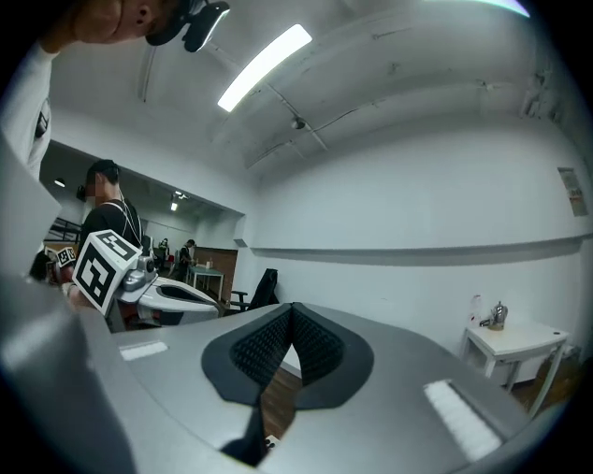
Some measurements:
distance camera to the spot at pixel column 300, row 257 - 209 cm.
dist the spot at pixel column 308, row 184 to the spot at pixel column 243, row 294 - 201 cm.
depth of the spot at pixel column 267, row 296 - 184 cm.
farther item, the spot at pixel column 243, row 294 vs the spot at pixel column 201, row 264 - The spot at pixel column 201, row 264.
